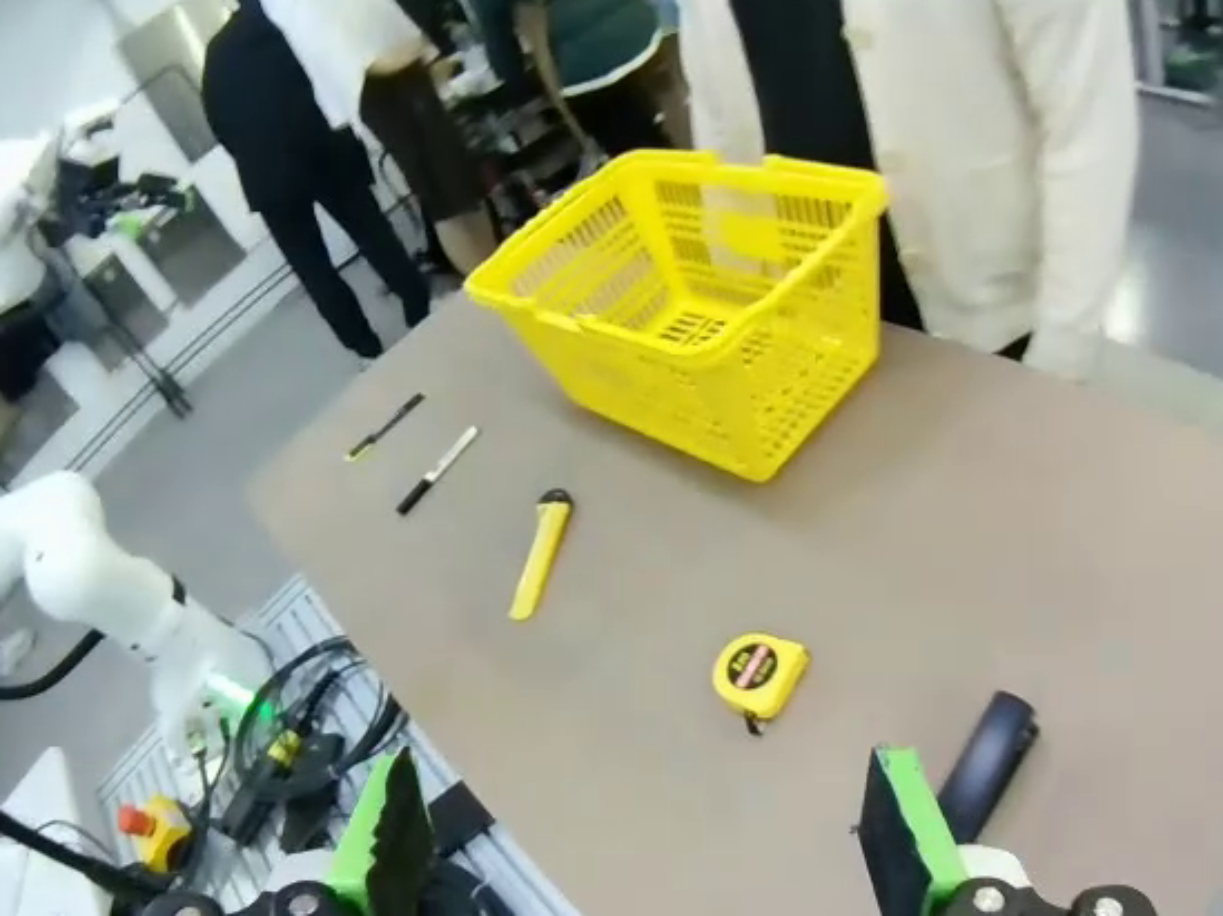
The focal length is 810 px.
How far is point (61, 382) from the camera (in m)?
3.40
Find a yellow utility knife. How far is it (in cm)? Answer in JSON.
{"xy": [537, 551], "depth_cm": 78.8}
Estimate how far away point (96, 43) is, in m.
2.84
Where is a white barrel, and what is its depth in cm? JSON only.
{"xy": [437, 469], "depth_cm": 101.7}
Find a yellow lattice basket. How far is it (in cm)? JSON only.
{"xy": [689, 304], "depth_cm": 90.9}
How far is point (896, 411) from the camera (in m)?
0.70
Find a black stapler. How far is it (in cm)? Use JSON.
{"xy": [983, 763], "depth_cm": 42.7}
